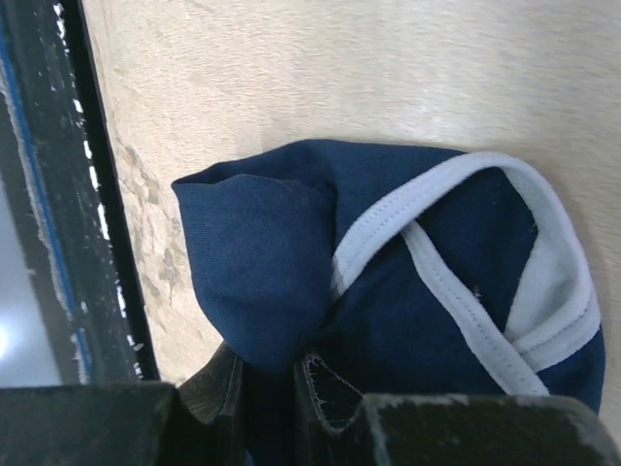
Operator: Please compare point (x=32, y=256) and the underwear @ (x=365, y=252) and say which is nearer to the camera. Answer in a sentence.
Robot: Depth-wise, of point (x=32, y=256) and the underwear @ (x=365, y=252), the nearer is the underwear @ (x=365, y=252).
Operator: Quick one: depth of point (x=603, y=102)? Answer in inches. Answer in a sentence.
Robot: The z-distance from the camera to point (x=603, y=102) is 3.4 in.
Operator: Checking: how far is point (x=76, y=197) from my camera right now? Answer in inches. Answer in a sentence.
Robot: Looking through the camera, point (x=76, y=197) is about 8.4 in away.
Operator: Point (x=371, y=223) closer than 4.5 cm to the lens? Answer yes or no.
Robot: no
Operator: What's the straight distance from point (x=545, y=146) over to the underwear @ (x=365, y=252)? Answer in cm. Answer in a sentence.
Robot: Point (x=545, y=146) and the underwear @ (x=365, y=252) are 4.7 cm apart.
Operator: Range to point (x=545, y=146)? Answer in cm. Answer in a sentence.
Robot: The z-distance from the camera to point (x=545, y=146) is 9.4 cm.
